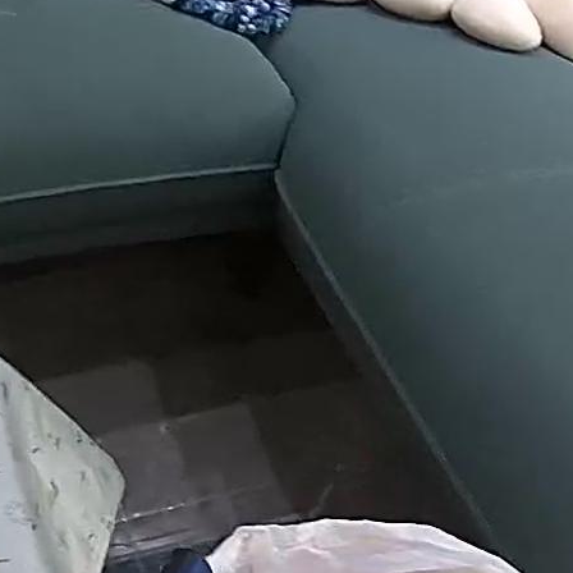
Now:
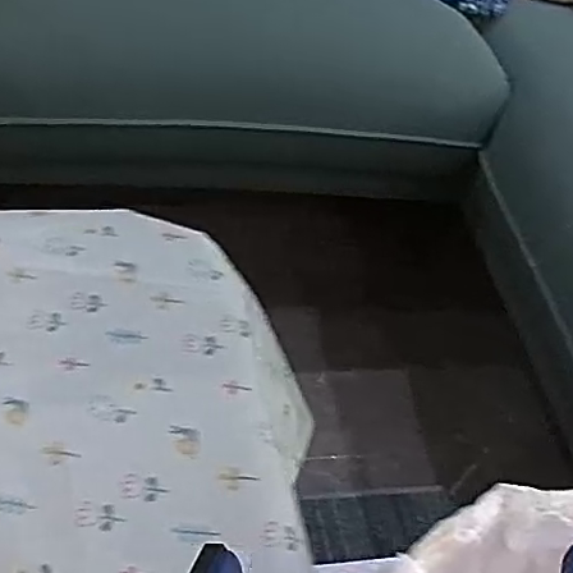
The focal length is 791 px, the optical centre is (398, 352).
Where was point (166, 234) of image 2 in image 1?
out of view
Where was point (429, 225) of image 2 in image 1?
[259, 251]
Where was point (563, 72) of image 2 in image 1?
[348, 74]
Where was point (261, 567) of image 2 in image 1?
out of view
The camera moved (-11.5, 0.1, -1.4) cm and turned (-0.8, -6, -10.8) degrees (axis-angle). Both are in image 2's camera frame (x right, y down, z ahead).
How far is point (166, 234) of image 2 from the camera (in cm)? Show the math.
In image 1: out of view, so can't triangulate
Depth by eye ≈ 53.4 cm
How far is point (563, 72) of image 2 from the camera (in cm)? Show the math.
In image 1: (348, 74)
Lens distortion: too large to triangulate
Depth by eye ≈ 102.5 cm
